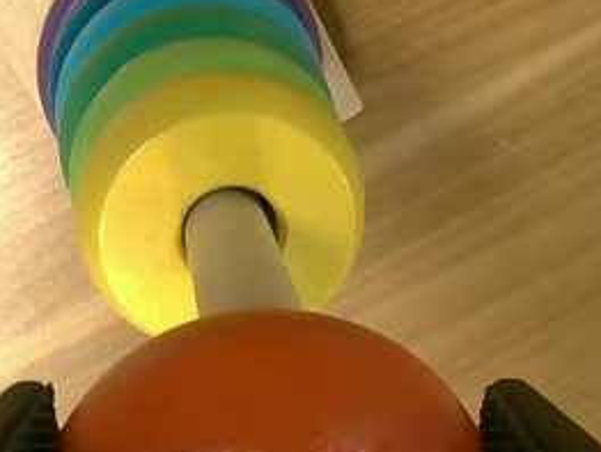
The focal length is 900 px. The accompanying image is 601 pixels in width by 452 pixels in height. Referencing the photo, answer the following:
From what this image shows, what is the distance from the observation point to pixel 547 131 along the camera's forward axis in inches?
12.27

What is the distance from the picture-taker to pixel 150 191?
5.56 inches

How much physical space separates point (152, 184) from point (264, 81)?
0.081 ft

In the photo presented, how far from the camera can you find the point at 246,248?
0.129 metres

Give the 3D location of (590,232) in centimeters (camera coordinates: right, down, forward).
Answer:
(10.5, 0.2, 33.3)

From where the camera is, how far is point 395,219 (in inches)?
12.35

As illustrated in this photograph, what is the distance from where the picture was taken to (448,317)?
33.5cm

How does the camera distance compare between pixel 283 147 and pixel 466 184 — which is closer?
pixel 283 147

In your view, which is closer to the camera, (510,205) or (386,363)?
(386,363)

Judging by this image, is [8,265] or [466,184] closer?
[8,265]

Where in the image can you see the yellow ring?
[129, 228]

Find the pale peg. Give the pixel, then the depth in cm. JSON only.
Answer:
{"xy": [239, 251], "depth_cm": 12.8}

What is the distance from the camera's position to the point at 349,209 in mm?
149

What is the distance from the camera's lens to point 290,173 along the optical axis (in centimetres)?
14.3

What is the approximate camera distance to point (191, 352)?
0.286ft

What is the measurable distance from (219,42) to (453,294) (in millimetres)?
197

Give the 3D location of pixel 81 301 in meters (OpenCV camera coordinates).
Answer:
(-0.074, 0.025, 0.302)
